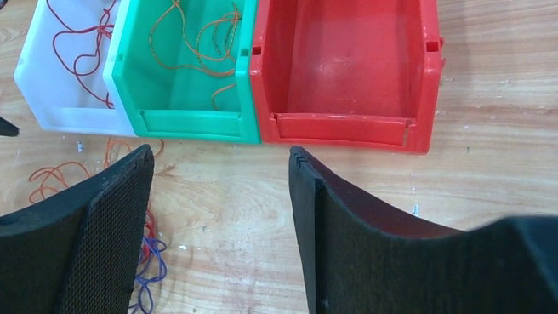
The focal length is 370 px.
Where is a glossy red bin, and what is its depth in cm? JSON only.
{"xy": [346, 66], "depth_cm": 31.6}
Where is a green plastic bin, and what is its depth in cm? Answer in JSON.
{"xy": [166, 94], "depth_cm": 36.3}
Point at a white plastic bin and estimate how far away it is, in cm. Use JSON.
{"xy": [68, 111], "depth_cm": 35.8}
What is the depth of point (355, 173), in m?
0.289
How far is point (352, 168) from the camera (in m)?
0.291
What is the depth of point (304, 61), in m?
0.331
